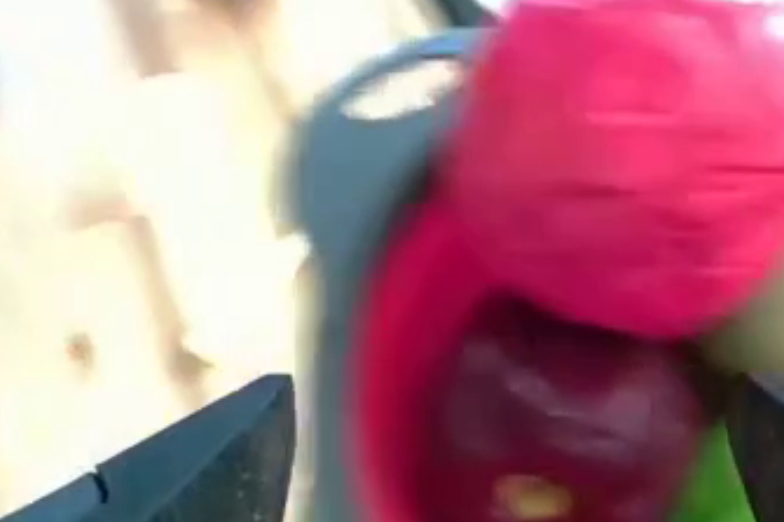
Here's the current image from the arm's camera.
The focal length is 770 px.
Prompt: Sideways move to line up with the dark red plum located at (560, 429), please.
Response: 9 millimetres right

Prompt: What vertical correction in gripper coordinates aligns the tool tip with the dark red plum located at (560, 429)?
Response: 25 millimetres down

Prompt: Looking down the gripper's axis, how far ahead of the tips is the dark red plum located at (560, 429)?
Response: 37 millimetres

